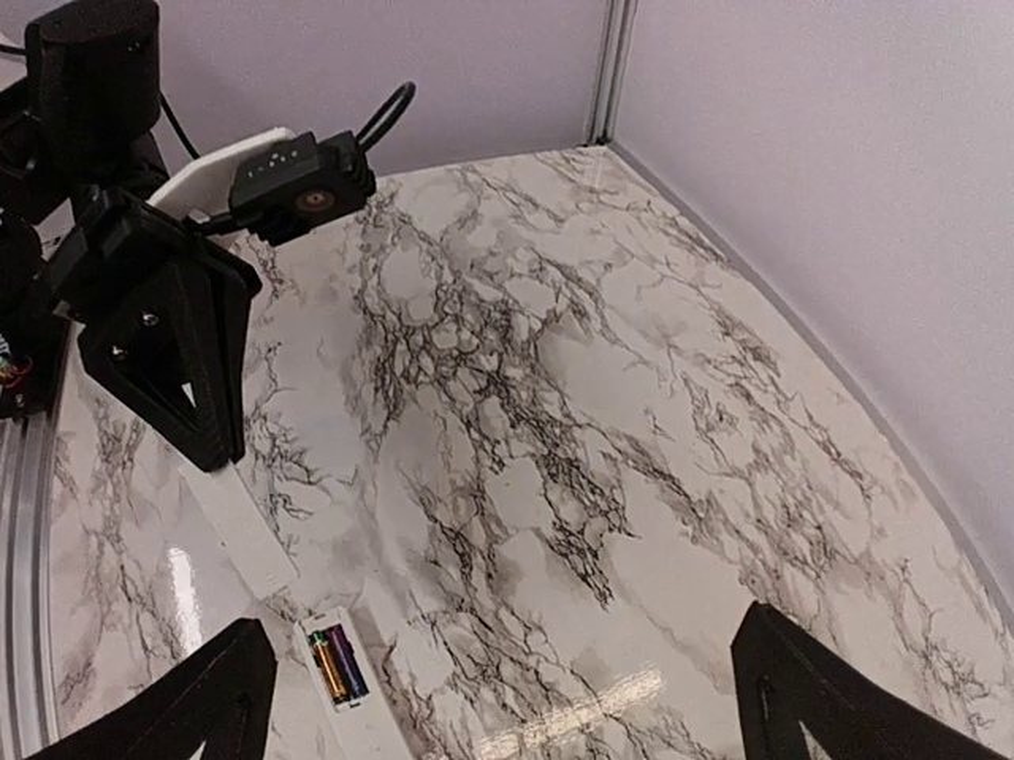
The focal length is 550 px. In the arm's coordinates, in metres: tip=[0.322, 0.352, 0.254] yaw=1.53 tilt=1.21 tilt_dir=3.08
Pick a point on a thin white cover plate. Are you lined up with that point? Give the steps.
Thin white cover plate: pixel (238, 531)
Where the gripper would land if it went straight down: (475, 742)
Gap right in the picture: about -0.092 m
Gap up in the picture: about 0.054 m
Picture right, in the arm's axes = (cos(yaw), sin(yaw)) = (cos(1.53), sin(1.53)) = (0.041, 0.999)
Picture up, in the arm's axes = (-sin(yaw), cos(yaw)) = (-0.999, 0.041)
Move = gap right * picture right + gap up * picture up = -0.092 * (0.041, 0.999) + 0.054 * (-0.999, 0.041) = (-0.058, -0.090) m
Target = tip + move = (0.322, 0.352) + (-0.058, -0.090) = (0.264, 0.262) m
Length of the move = sqrt((-0.058)^2 + (-0.090)^2) = 0.107 m
Lined up (within 0.02 m)? 0.107 >= 0.02, so no
